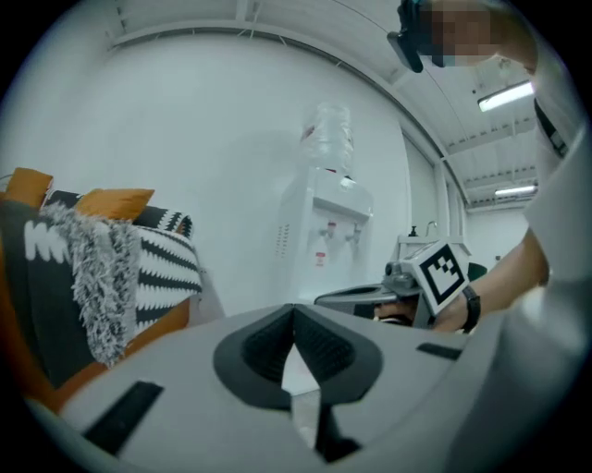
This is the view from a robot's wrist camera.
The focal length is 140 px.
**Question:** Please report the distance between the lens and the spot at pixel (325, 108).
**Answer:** 495 millimeters

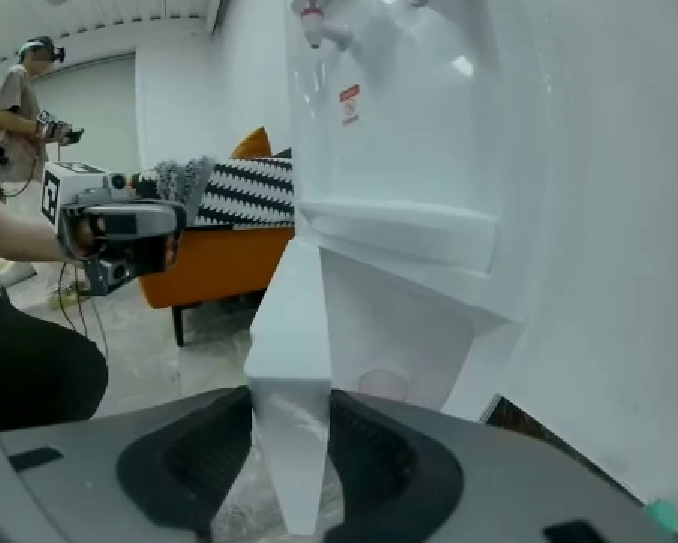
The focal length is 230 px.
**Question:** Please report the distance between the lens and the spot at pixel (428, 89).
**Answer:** 157 millimeters

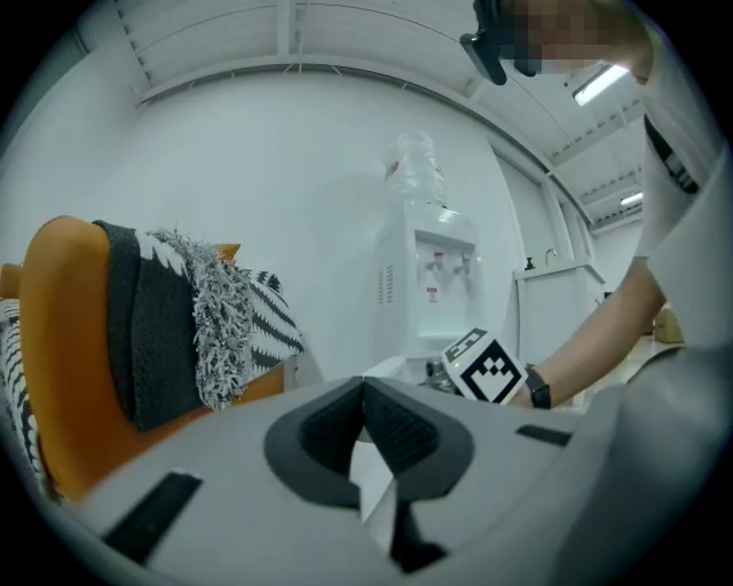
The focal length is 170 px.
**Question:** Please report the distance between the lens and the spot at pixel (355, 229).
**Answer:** 756 millimeters

